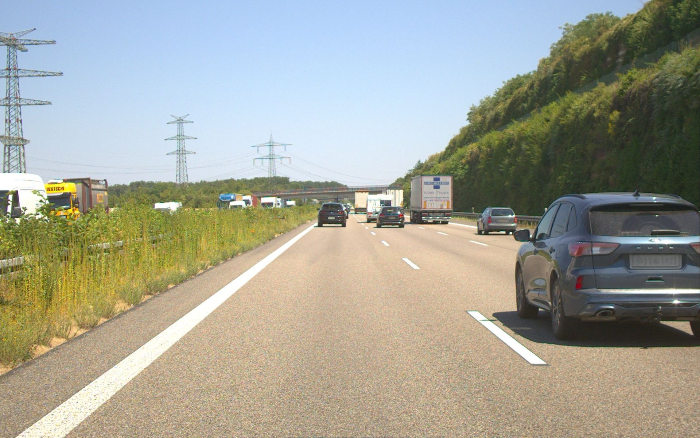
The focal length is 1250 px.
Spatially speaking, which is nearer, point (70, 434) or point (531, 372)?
point (70, 434)

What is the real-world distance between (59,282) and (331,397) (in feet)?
22.2

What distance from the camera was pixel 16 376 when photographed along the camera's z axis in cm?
1104

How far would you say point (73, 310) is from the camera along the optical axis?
53.9 feet

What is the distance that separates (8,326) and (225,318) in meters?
4.55

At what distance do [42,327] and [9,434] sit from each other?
4.94 metres

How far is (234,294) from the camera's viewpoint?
20.7 m

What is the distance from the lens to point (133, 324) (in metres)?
15.7

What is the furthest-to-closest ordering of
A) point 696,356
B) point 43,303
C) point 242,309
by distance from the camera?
point 242,309
point 43,303
point 696,356

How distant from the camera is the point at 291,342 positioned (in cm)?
1381

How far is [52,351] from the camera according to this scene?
42.5ft

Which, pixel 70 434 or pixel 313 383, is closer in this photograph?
pixel 70 434

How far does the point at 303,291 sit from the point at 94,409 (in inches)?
500

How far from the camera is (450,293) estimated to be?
71.5 ft

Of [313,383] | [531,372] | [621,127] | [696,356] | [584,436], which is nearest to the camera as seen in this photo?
[584,436]

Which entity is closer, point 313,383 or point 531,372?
point 313,383

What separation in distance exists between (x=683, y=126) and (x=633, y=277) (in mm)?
52691

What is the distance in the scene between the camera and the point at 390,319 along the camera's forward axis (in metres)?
16.8

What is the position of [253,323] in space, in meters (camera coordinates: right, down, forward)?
(-1.20, 1.38, 15.93)

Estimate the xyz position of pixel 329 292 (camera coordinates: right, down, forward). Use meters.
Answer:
(-0.33, 1.34, 21.87)

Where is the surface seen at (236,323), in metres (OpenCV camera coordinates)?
(-1.43, 1.38, 15.97)

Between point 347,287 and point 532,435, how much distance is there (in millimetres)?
14720

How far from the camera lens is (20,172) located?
3570 cm
